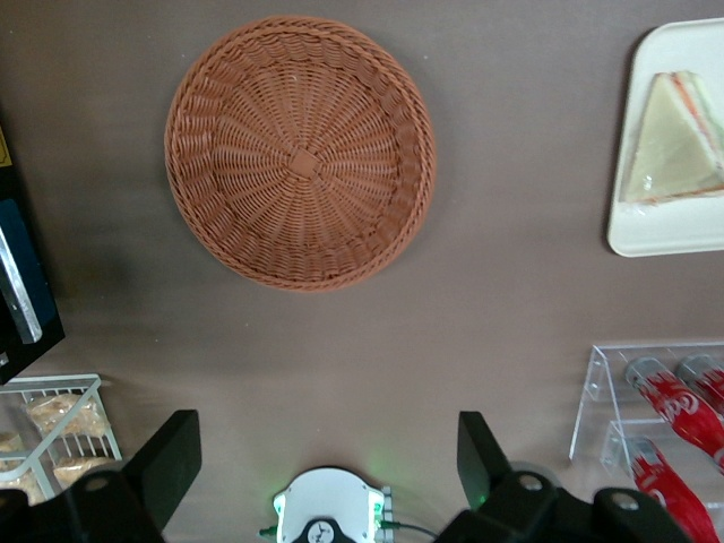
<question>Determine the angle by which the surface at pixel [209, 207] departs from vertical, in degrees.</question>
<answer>31°</answer>
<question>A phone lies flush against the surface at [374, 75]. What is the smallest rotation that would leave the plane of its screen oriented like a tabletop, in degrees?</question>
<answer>66°</answer>
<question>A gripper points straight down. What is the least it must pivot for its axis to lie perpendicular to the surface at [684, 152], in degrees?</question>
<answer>29°</answer>
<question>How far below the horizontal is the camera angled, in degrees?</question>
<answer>67°</answer>
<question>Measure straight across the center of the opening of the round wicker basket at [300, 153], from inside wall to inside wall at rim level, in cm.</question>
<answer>27 centimeters</answer>
